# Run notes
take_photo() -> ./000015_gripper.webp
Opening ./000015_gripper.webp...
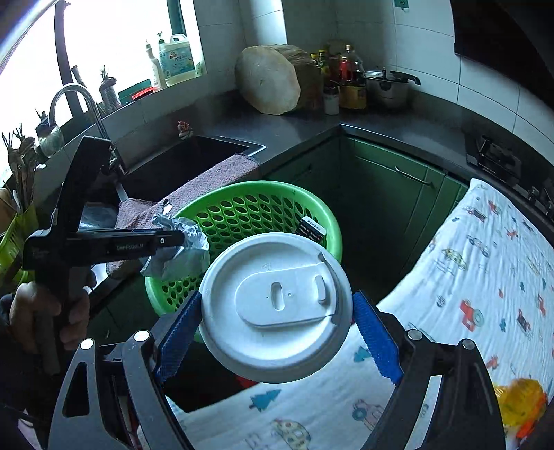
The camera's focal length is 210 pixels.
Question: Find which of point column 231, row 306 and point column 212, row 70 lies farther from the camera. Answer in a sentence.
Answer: Point column 212, row 70 is farther.

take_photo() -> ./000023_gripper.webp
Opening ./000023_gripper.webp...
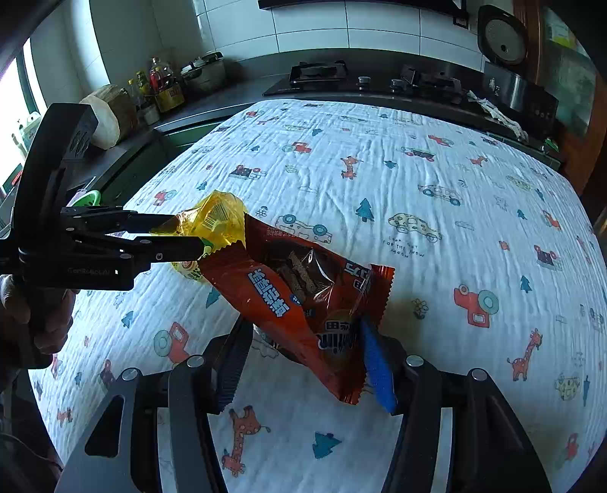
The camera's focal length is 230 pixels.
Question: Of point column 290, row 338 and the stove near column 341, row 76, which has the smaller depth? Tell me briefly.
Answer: Point column 290, row 338, it seems.

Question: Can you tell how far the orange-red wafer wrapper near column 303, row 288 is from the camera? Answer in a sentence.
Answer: That's 11.5 cm.

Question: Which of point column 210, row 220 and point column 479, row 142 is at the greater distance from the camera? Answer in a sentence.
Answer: Point column 479, row 142 is farther.

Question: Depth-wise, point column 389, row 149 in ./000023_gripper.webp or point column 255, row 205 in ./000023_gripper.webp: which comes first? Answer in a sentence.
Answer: Point column 255, row 205 in ./000023_gripper.webp is closer to the camera.

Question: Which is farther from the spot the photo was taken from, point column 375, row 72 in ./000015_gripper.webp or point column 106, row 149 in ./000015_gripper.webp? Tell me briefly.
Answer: Point column 375, row 72 in ./000015_gripper.webp.

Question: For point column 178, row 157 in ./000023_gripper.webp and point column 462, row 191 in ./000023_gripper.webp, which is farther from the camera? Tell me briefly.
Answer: point column 178, row 157 in ./000023_gripper.webp

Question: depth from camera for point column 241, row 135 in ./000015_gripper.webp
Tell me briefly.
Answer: Around 62.1 cm.

